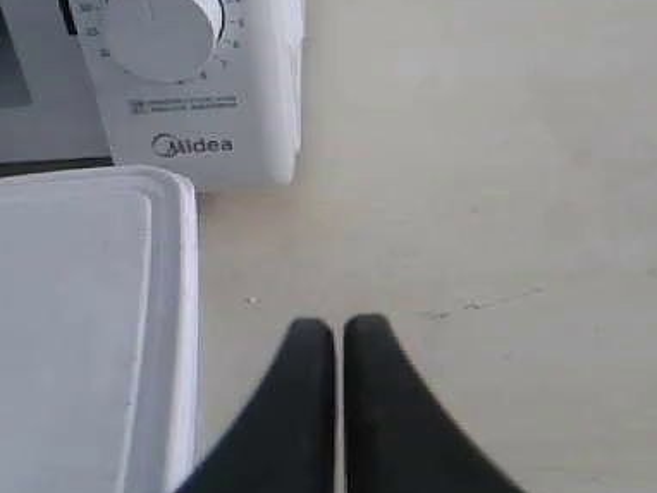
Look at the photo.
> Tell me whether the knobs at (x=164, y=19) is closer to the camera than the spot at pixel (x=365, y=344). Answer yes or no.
no
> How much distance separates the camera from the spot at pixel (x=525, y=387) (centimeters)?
approx. 33 centimeters
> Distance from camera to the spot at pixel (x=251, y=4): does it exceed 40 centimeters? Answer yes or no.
no
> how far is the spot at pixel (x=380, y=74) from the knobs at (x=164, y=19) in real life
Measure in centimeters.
approx. 21 centimeters
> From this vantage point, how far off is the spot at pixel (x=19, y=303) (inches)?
approx. 12 inches
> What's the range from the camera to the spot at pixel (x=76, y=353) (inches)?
approx. 11 inches
